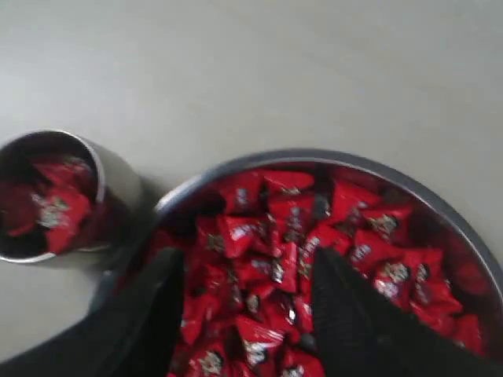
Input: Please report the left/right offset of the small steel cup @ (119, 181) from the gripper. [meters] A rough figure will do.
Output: My estimate is 0.07 meters left.
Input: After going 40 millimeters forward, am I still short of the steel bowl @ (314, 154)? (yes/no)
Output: Yes.
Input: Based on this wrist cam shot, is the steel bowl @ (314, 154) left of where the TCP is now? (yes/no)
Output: No.
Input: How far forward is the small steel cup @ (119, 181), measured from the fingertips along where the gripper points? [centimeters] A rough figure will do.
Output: I'd say 9 centimeters.
